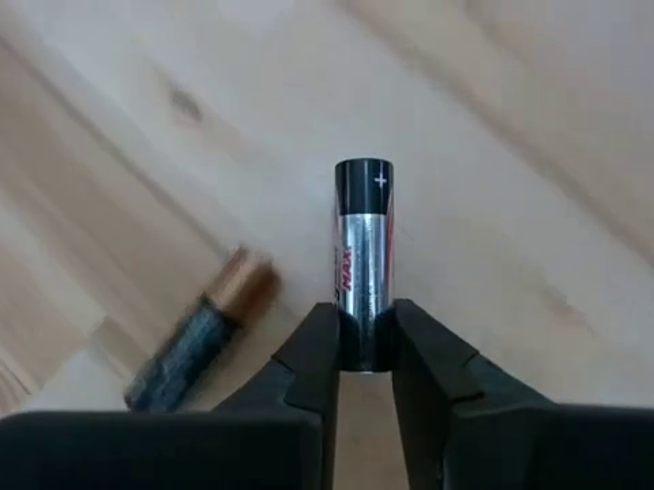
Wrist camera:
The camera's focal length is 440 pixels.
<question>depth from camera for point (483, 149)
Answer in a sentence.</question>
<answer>Point (483, 149) lies at roughly 13.7 cm from the camera.</answer>
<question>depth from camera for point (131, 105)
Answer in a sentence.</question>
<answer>Point (131, 105) lies at roughly 13.9 cm from the camera.</answer>
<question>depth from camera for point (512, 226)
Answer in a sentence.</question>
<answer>Point (512, 226) lies at roughly 13.3 cm from the camera.</answer>
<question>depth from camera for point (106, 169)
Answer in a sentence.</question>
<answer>Point (106, 169) lies at roughly 13.6 cm from the camera.</answer>
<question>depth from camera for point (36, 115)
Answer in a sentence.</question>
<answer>Point (36, 115) lies at roughly 13.9 cm from the camera.</answer>
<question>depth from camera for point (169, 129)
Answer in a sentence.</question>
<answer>Point (169, 129) lies at roughly 13.8 cm from the camera.</answer>
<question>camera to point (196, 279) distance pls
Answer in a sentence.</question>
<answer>From where the picture was taken, point (196, 279) is about 13.0 cm away.</answer>
